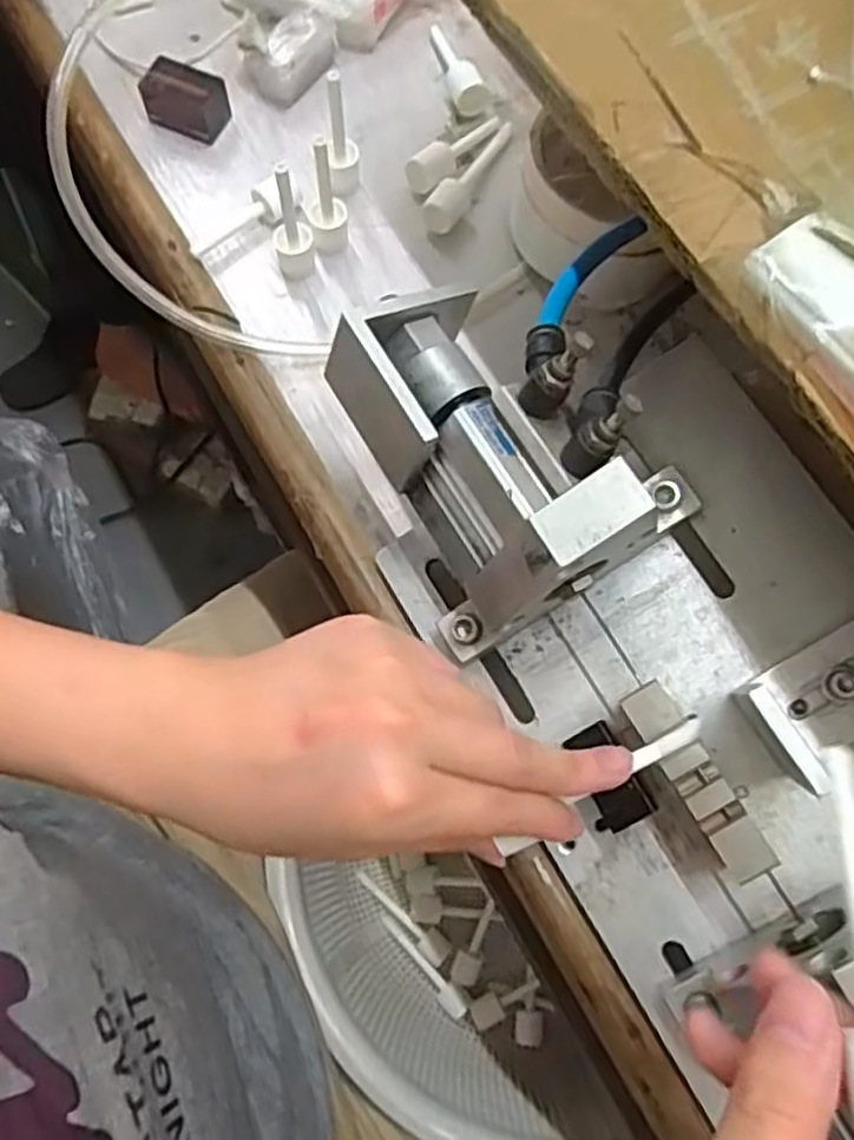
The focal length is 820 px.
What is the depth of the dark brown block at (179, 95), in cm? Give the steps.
Endpoints: (139, 81), (231, 118)
Actual size ≈ 5.2 cm
Apparent size = √((231 − 139)² + (118 − 81)²) = 99 px
Distance from the camera = focal length × actual size ÷ apparent size = 820 × 5.2 ÷ 99 = 43.1 cm
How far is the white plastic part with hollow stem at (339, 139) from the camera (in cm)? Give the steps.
Endpoints: (337, 70), (345, 198)
Actual size ≈ 6.2 cm
Apparent size = √((345 − 337)² + (198 − 70)²) = 128 px
Distance from the camera = focal length × actual size ÷ apparent size = 820 × 6.2 ÷ 128 = 39.7 cm
